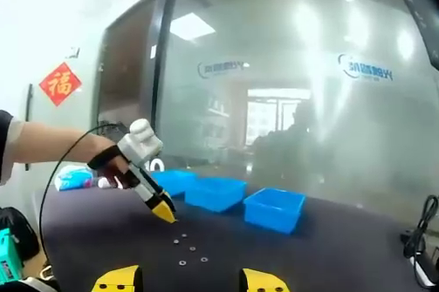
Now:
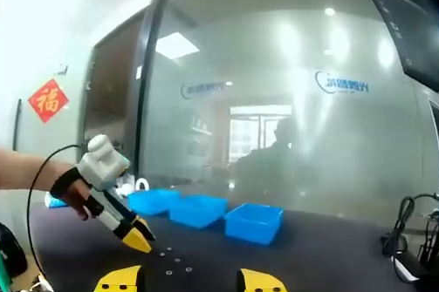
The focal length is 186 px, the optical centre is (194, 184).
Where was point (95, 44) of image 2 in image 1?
[107, 26]
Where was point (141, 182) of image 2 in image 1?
[156, 163]
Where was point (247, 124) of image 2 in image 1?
[265, 107]
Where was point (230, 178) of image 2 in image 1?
[248, 161]
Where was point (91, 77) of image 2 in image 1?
[103, 59]
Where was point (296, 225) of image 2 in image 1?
[317, 214]
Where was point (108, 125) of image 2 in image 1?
[122, 107]
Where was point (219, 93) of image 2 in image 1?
[237, 74]
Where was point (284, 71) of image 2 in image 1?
[303, 54]
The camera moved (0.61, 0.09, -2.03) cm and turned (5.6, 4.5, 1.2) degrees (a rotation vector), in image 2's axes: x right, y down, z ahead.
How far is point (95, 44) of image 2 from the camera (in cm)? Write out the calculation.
In image 1: (107, 26)
Lens distortion: too large to triangulate
Estimated depth ≈ 135.0 cm
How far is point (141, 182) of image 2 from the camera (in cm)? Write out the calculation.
In image 1: (156, 163)
Lens distortion: small
Without the rotation = (156, 163) rotated by (-5.6, -4.5, -1.2) degrees = (141, 182)
Disparity in x = 141 − 141 = 0 px, too small to triangulate
Estimated depth ≈ 102.0 cm
